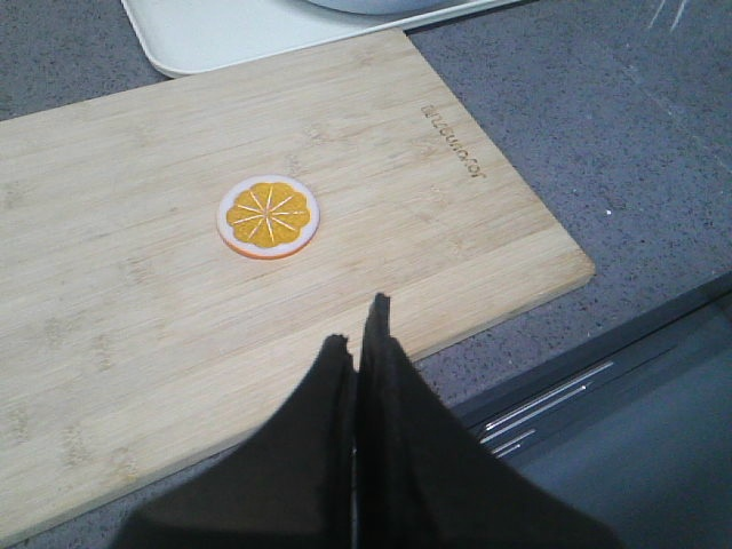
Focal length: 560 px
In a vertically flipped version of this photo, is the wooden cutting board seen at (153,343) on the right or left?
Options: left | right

left

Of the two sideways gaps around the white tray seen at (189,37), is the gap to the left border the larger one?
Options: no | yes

no

